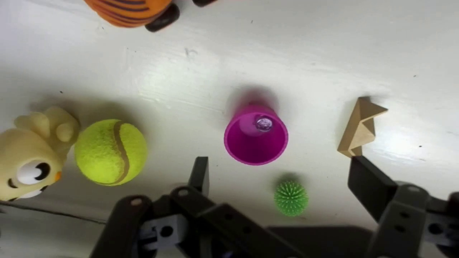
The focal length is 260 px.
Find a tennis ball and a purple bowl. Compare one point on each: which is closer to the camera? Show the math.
Tennis ball: pixel (110, 145), depth ≈ 23.1 cm
Purple bowl: pixel (255, 137), depth ≈ 27.4 cm
Compare the depths: 23.1 < 27.4
Closer: tennis ball
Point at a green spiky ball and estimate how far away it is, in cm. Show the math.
Position in the image: (290, 195)
Edges: (285, 215), (296, 182)
Size in the image = √((296 − 285)² + (215 − 182)²) = 35 px
Physical size ≈ 3.9 cm
Distance = focal length × physical size ÷ size in the image = 260 × 3.9 ÷ 35 = 29.0 cm
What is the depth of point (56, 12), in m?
0.220
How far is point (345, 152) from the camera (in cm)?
27.1
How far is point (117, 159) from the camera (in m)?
0.234
